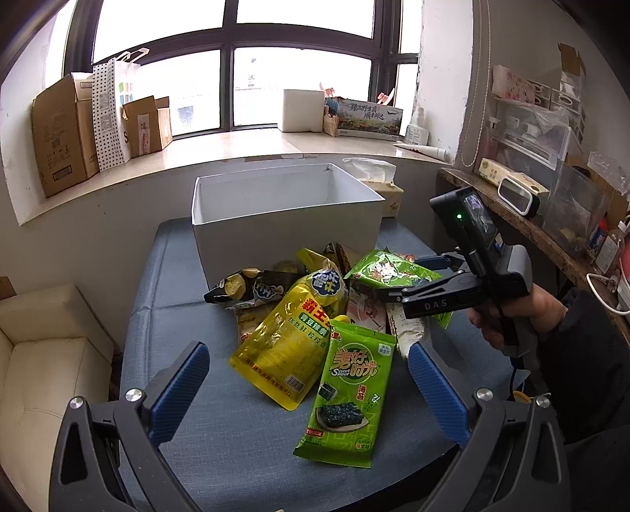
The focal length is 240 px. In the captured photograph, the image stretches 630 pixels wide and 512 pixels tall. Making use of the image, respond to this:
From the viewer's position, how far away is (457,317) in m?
0.335

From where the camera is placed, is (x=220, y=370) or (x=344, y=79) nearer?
(x=220, y=370)

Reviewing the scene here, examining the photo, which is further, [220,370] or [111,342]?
[111,342]

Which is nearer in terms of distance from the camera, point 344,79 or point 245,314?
point 245,314

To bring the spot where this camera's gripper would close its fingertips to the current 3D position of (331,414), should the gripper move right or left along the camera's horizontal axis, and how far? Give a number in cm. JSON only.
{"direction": "right", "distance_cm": 2.0}

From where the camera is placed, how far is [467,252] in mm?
182

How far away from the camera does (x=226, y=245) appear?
0.306 m

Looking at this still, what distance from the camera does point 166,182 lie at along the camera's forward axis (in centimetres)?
46.5

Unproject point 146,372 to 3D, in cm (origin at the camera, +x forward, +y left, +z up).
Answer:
(23.5, 20.8, -12.6)

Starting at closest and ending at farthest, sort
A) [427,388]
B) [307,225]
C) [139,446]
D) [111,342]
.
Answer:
1. [139,446]
2. [427,388]
3. [307,225]
4. [111,342]

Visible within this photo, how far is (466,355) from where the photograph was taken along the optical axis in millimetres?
281

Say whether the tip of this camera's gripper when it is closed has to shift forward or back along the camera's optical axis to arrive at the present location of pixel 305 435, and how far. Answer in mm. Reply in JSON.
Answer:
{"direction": "forward", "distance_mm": 57}

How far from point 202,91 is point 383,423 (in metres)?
1.207

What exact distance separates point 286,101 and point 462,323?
88.6cm

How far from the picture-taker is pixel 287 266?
0.362 metres

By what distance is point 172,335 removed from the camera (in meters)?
0.284

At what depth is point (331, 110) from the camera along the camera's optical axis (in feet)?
2.547

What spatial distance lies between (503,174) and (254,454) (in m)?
0.928

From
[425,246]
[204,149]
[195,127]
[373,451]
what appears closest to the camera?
[373,451]

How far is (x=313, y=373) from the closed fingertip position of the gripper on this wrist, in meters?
0.134

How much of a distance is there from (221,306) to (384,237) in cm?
35.5

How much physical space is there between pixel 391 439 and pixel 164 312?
1.124ft

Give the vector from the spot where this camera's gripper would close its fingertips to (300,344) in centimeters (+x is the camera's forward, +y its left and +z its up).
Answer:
(11.8, 1.1, -4.1)

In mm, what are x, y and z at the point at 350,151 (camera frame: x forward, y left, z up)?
(605, -109, 338)

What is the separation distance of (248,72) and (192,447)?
47.30 inches

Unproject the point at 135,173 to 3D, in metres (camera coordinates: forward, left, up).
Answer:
(0.449, 0.438, 0.247)

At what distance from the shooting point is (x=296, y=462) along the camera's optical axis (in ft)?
0.602
